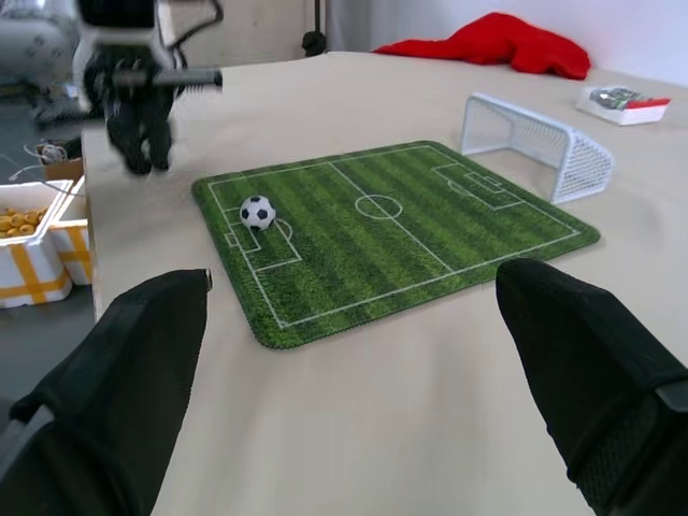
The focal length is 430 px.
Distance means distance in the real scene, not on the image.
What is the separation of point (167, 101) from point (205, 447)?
0.22m

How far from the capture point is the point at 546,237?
0.897ft

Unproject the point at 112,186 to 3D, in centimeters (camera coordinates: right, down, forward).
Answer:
(-17.8, -5.5, 33.2)

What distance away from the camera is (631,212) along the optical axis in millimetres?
304

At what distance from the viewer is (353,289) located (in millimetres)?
229

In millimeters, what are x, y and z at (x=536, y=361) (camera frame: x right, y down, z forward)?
(40, 21, 84)

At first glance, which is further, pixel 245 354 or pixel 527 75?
pixel 527 75

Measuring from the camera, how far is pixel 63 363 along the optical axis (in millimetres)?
63

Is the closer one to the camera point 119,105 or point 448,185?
point 119,105

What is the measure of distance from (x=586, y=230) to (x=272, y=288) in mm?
210

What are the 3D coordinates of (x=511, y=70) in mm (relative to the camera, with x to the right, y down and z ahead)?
(286, -307, 693)

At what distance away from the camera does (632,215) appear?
299mm

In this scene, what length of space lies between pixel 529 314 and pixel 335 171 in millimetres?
285

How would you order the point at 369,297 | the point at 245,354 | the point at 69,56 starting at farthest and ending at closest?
the point at 69,56, the point at 369,297, the point at 245,354

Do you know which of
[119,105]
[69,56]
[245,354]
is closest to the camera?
[245,354]

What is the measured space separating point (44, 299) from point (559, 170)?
5.195 feet

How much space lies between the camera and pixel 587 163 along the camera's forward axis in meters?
0.31

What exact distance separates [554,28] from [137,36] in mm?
788

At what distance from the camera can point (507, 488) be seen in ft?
0.47

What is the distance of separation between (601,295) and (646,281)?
0.21m

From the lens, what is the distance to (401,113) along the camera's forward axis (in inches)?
19.23

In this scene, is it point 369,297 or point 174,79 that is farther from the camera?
point 174,79

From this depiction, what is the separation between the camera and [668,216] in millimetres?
297
